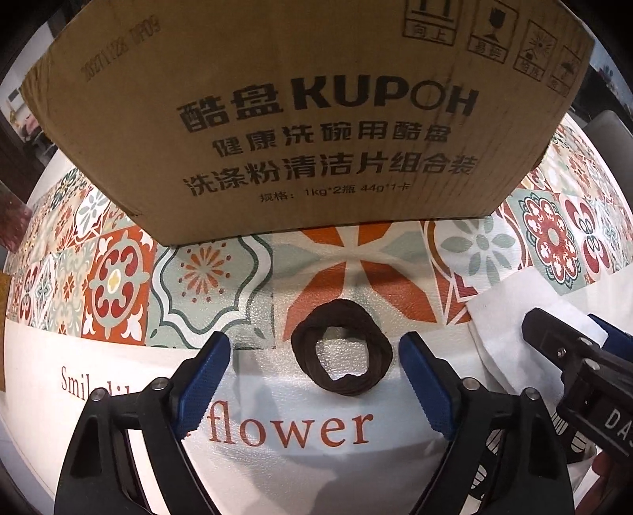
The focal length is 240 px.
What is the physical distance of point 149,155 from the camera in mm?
73

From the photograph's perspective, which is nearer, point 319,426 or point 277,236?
point 319,426

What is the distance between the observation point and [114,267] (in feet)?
0.509

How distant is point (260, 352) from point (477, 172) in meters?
0.147

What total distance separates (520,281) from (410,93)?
141mm

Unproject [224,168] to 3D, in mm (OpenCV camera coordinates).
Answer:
(-36, -42, 89)

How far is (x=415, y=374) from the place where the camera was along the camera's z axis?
0.090m

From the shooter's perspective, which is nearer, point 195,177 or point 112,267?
point 195,177

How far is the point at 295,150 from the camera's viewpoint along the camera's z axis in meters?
0.085

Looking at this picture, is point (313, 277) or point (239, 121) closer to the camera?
point (239, 121)

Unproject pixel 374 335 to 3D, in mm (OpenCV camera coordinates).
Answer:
(29, 32, 112)

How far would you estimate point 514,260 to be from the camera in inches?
5.05

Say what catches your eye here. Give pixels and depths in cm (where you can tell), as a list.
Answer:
- worktop (48, 380)
- cardboard box (309, 119): 7.1 cm
- folded white towel (503, 317): 11.5 cm
- dark brown hair tie (342, 349)
- patterned tablecloth (119, 277): 15.1 cm

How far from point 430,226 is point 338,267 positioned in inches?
2.62

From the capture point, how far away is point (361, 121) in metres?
0.073

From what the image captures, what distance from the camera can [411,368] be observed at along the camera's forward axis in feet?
0.313

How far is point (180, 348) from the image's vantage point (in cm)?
12.7

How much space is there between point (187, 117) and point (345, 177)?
0.070m
